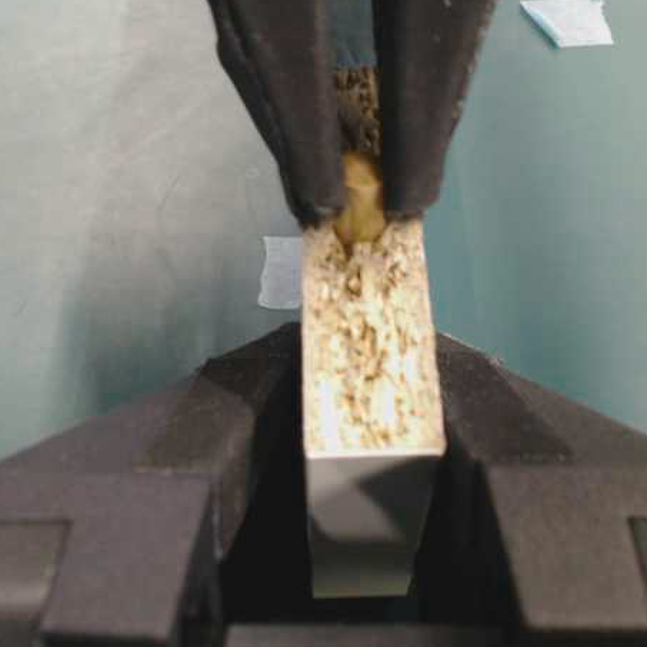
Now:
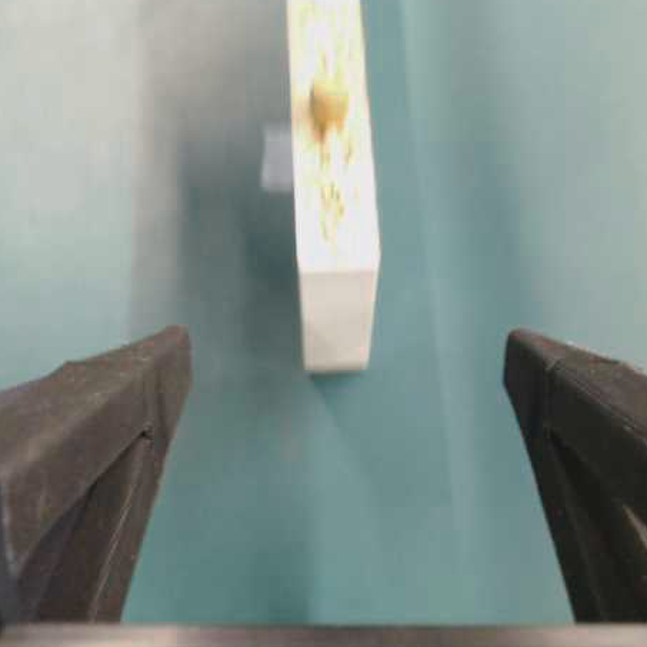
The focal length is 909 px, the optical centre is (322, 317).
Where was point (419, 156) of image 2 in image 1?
[481, 279]
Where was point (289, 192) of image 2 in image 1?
[299, 327]
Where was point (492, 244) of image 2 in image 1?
[591, 405]
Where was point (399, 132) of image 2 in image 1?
[452, 246]
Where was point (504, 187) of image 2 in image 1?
[604, 323]
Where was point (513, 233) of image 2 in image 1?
[621, 389]
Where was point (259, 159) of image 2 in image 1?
[258, 282]
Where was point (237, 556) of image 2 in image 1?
out of view
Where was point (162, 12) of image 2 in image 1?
[138, 93]
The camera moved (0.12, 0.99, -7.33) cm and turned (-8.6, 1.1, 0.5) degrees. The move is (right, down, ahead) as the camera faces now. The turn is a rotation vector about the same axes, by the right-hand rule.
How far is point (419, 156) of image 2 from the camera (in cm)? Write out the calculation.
In image 1: (481, 279)
Lens distortion: small
Corrected for the turn = (481, 279) rotated by (8.6, -1.1, -0.5) degrees = (465, 139)
Parallax in x = 465 - 419 = 46 px
Pixels from centre = 465 - 322 = 143 px
Depth = (focal length × move right - pixels from centre × move ahead) / parallax = (909 × 0.12 - 143 × (-7.33)) / 46 = (109.08 - (-1048.19)) / 46 = 1157.27 / 46 = 25.2 cm
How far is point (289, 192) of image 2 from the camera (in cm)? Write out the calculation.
In image 1: (299, 327)
Lens distortion: small
Corrected for the turn = (299, 327) rotated by (8.6, -1.1, -0.5) degrees = (281, 190)
Parallax in x = 281 - 289 = -8 px, too small to triangulate
Depth ≈ 24.7 cm
